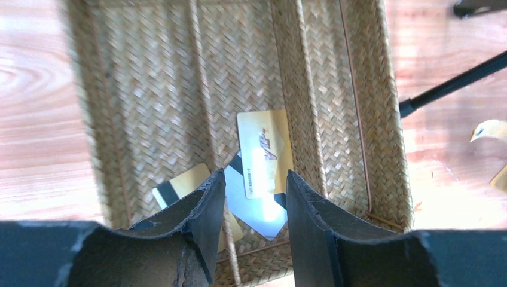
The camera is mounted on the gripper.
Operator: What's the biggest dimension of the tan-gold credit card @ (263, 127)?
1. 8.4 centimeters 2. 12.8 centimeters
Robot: 1.
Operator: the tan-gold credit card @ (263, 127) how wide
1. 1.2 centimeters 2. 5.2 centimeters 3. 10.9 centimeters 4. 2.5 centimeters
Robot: 2.
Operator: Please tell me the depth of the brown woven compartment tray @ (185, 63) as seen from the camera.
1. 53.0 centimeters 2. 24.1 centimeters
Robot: 2.
